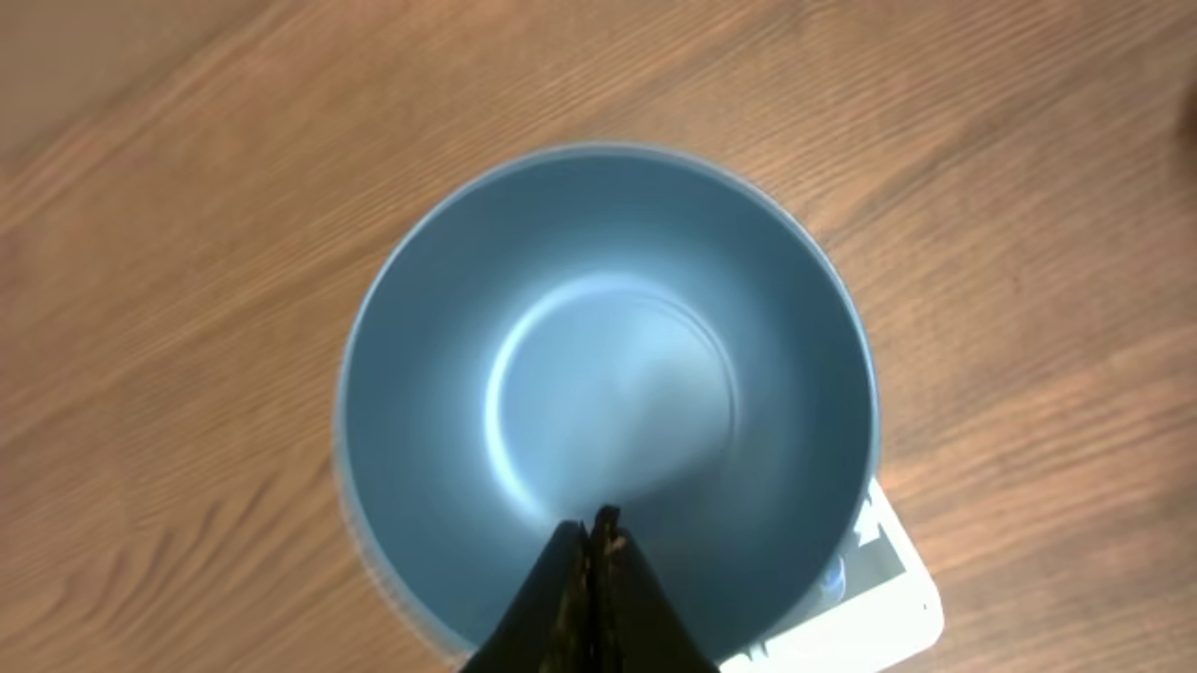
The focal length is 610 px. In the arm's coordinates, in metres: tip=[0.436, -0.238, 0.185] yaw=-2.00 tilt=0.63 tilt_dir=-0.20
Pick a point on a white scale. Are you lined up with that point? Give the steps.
White scale: pixel (874, 623)
Spot straight below the gripper: (660, 480)
Offset right in the image ≈ 0.085 m
Offset up in the image ≈ -0.056 m
Image right, in the arm's axes = (cos(yaw), sin(yaw)) = (cos(-2.00), sin(-2.00)) = (-0.416, -0.909)
Image up, in the arm's axes = (-sin(yaw), cos(yaw)) = (0.909, -0.416)
Move = offset right × image right + offset up × image up = 0.085 × (-0.416, -0.909) + (-0.056) × (0.909, -0.416) = (-0.086, -0.054) m
Goal = tip + move = (0.436, -0.238) + (-0.086, -0.054) = (0.350, -0.292) m
Distance to move = √((-0.086)² + (-0.054)²) = 0.102 m
Lined up (within 0.02 m)? 0.102 ≥ 0.02, so no
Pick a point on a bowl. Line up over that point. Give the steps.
Bowl: pixel (608, 346)
Spot straight below the gripper: (660, 480)
Offset right in the image ≈ -0.020 m
Offset up in the image ≈ 0.054 m
Image right, in the arm's axes = (cos(yaw), sin(yaw)) = (cos(-2.00), sin(-2.00)) = (-0.416, -0.909)
Image up, in the arm's axes = (-sin(yaw), cos(yaw)) = (0.909, -0.416)
Move = offset right × image right + offset up × image up = -0.020 × (-0.416, -0.909) + 0.054 × (0.909, -0.416) = (0.057, -0.004) m
Goal = tip + move = (0.436, -0.238) + (0.057, -0.004) = (0.493, -0.242) m
Distance to move = √(0.057² + (-0.004)²) = 0.057 m
Lined up before the move (within 0.02 m)? 0.057 ≥ 0.02, so no
